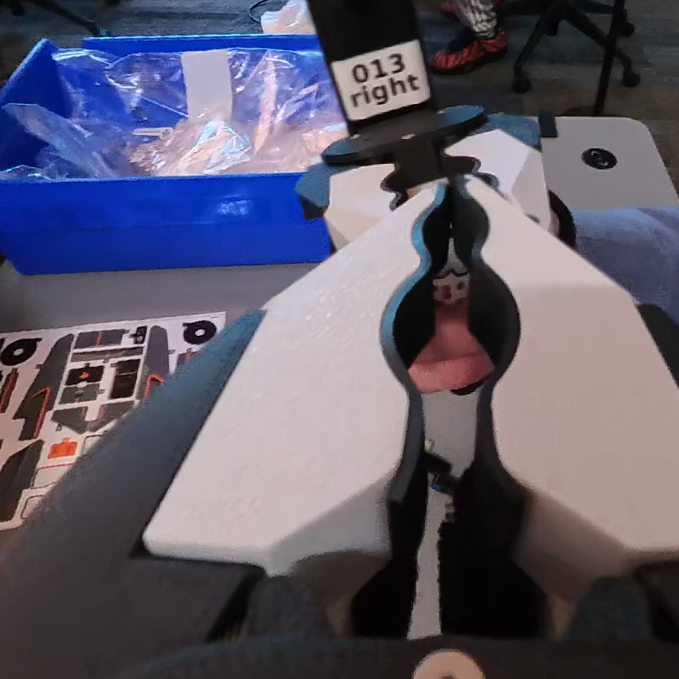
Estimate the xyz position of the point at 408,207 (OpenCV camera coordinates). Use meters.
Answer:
(0.014, -0.026, 0.117)

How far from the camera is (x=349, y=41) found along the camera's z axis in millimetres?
259

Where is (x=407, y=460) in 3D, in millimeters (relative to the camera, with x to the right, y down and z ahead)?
(9, 13, 74)

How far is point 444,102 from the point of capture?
1.975 meters

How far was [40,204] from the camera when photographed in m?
0.480

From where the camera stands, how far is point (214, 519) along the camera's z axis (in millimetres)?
73

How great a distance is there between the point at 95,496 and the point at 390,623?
1.041ft

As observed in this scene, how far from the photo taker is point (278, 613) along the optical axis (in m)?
0.063

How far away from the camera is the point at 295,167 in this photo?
0.523 metres

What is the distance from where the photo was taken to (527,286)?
0.095 meters

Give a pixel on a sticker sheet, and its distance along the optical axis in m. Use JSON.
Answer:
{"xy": [66, 421], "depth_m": 0.466}

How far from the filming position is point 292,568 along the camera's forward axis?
0.069 meters
